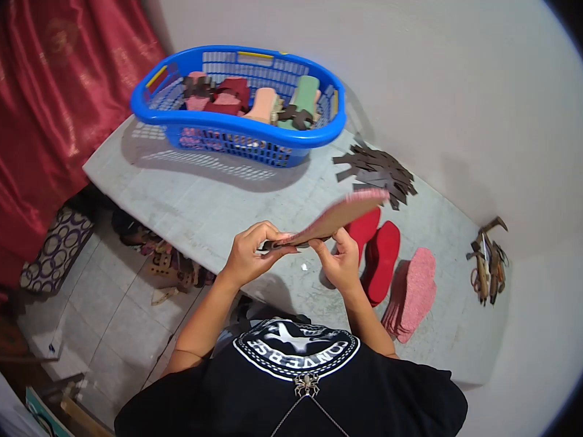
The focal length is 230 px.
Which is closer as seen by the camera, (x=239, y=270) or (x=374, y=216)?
(x=239, y=270)

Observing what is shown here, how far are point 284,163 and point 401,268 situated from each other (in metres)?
0.477

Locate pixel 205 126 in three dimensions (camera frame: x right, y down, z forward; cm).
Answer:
(-21.2, -23.2, 50.2)

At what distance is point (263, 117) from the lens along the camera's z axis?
1.903 feet

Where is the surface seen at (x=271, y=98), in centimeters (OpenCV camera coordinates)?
(-5.8, -37.4, 62.8)

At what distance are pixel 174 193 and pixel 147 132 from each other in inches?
11.77

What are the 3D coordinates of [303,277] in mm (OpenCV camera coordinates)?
(32, 152, 568)

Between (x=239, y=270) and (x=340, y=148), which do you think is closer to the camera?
(x=239, y=270)

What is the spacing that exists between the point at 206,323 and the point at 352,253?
25.1 cm

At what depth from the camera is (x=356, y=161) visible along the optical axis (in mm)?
741

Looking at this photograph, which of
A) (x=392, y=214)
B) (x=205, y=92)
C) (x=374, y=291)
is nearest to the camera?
(x=374, y=291)

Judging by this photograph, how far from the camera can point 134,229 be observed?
98.8cm

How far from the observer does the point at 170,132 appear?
638 mm

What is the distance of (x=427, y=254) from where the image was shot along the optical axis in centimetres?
57.8

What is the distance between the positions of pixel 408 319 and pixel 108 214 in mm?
1582

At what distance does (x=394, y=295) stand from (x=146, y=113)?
84.8 cm

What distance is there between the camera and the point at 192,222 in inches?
21.83

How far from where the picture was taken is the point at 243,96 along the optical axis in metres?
0.610

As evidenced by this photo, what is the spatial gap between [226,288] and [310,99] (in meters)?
0.535

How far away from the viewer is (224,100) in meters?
0.602

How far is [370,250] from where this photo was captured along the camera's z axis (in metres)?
0.601

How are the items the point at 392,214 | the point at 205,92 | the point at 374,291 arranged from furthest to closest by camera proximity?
the point at 392,214 → the point at 205,92 → the point at 374,291
